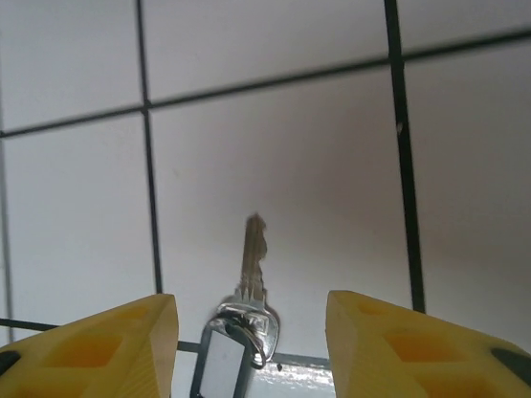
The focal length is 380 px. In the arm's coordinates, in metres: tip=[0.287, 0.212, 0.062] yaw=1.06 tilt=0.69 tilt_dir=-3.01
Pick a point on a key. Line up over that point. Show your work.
Key: pixel (251, 264)
Going straight down, the gripper lands at: (306, 276)
Error right in the picture ≈ -0.021 m
Error up in the picture ≈ 0.003 m
Picture right, in the arm's axes = (cos(yaw), sin(yaw)) = (cos(1.06), sin(1.06)) = (0.489, 0.872)
Picture up, in the arm's axes = (-sin(yaw), cos(yaw)) = (-0.872, 0.489)
Move = error right × picture right + error up × picture up = -0.021 × (0.489, 0.872) + 0.003 × (-0.872, 0.489) = (-0.013, -0.017) m
Goal = tip + move = (0.287, 0.212) + (-0.013, -0.017) = (0.274, 0.195) m
Length of the move = √((-0.013)² + (-0.017)²) = 0.021 m
Lined up to begin with (within 0.02 m)? 0.021 ≥ 0.02, so no
